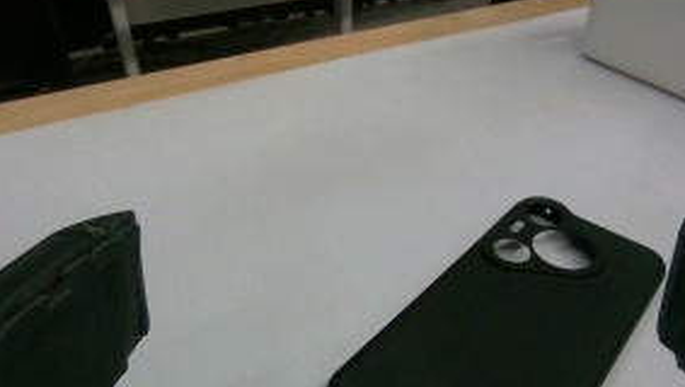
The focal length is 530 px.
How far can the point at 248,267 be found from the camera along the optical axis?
9.92 inches

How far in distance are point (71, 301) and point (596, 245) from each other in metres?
0.239

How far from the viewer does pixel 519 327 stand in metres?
0.210

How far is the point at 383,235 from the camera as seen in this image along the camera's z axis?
0.271 meters

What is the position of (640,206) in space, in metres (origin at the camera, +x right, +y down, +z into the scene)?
(0.168, 0.008, 0.292)

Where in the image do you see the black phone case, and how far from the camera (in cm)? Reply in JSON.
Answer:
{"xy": [499, 349], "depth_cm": 20.1}

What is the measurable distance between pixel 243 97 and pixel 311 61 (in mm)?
125

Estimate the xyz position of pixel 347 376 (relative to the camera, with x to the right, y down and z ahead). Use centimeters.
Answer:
(0.2, 6.8, 19.2)

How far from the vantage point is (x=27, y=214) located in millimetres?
283

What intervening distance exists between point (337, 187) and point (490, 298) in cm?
11.6

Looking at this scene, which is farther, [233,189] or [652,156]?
[652,156]

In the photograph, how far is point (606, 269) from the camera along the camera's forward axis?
0.236 metres

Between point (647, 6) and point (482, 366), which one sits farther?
point (647, 6)

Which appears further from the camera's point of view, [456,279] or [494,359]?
[456,279]

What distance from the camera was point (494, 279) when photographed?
23.1 cm

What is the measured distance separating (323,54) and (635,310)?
0.376 metres

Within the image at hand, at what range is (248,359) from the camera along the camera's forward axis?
0.210 meters

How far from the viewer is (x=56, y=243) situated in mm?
77
